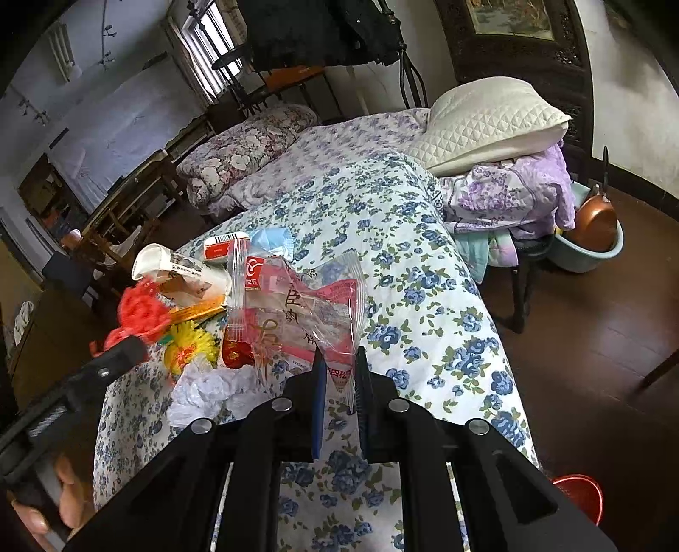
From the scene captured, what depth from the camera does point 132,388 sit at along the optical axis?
23.7 centimetres

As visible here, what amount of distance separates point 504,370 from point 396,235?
143mm

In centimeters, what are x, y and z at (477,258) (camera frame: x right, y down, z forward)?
(26.2, -5.9, 44.9)

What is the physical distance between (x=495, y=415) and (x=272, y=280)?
0.458ft

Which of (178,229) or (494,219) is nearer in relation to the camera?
(494,219)

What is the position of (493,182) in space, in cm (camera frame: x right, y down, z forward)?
(24.9, -17.4, 34.8)

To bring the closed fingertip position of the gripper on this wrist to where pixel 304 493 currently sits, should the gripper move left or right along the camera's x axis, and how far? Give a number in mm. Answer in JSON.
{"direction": "left", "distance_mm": 23}

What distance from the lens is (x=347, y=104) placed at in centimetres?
137.3

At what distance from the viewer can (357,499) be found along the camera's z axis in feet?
0.359

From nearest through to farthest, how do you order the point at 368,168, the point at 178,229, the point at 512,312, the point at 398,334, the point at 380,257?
the point at 398,334, the point at 380,257, the point at 368,168, the point at 512,312, the point at 178,229

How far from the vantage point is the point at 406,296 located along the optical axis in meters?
0.182

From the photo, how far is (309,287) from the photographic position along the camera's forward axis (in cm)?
12.0

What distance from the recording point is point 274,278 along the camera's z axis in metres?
0.127

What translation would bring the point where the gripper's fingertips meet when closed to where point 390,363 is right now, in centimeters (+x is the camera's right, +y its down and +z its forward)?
(3.0, 0.9, 2.7)

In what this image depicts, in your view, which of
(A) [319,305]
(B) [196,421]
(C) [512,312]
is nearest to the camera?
(B) [196,421]

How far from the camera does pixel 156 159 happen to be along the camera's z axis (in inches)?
53.36

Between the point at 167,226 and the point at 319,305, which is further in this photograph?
the point at 167,226

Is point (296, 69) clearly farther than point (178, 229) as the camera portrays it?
No

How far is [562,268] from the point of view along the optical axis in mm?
591

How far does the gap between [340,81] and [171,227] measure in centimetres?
211.0

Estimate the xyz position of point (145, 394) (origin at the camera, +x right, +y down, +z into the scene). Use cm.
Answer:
(-22.3, 12.0, 22.1)

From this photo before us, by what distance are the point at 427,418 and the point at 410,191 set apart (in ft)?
0.802

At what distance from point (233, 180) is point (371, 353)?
122.6 cm

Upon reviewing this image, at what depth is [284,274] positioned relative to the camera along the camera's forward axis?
0.412ft

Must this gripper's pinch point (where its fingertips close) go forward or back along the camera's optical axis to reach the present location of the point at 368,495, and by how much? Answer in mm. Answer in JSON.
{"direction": "back", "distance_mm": 20}

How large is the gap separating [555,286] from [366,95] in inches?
54.25

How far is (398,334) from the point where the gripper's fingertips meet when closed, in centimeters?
5.2
